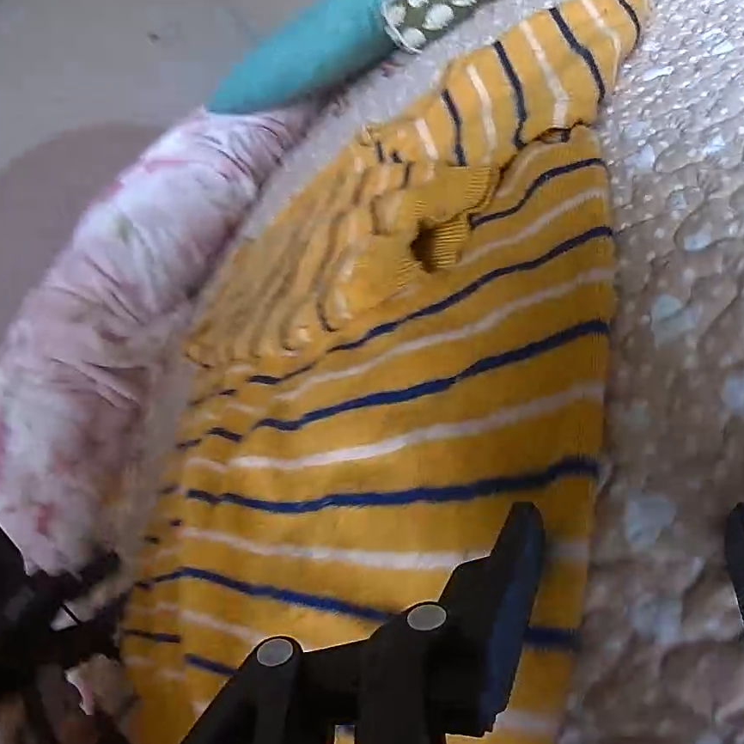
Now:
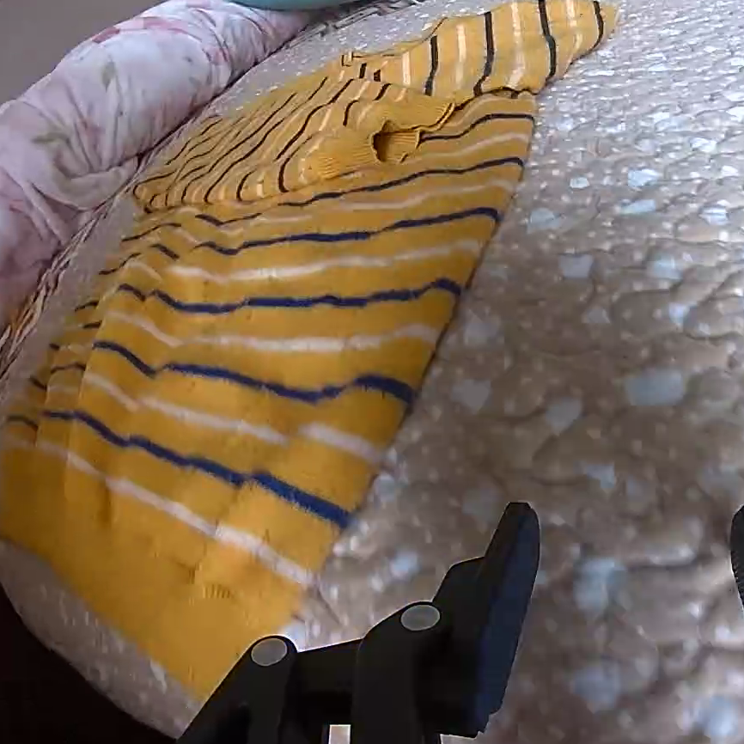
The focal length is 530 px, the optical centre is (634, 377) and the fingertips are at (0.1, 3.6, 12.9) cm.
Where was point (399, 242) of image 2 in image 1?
[488, 394]
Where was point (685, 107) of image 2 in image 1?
out of view
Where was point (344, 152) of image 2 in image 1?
[382, 271]
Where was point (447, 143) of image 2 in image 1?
[505, 224]
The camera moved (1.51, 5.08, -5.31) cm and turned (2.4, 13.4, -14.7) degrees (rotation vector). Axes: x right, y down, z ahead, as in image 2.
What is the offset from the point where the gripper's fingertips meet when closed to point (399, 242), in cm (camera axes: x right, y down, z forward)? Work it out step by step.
Same point in image 1: (488, 394)
Lens distortion: too large to triangulate
Estimated depth ≈ 20.3 cm
Right of the camera ≈ -10.0 cm
Down from the camera ≈ -5.7 cm
From the fingertips = (right, down, depth) − fingertips = (-10.0, -5.7, 20.3) − (0.1, 3.6, 12.9) = (-10.1, -9.3, 7.4) cm
Between the fingers? no
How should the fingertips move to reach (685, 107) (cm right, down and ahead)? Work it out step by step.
Same point in image 1: out of view, so can't triangulate
Estimated depth ≈ 25.9 cm
Right of the camera ≈ 2.7 cm
Down from the camera ≈ -14.6 cm
From the fingertips = (right, down, depth) − fingertips = (2.7, -14.6, 25.9) − (0.1, 3.6, 12.9) = (2.6, -18.2, 13.0) cm
Between the fingers? no
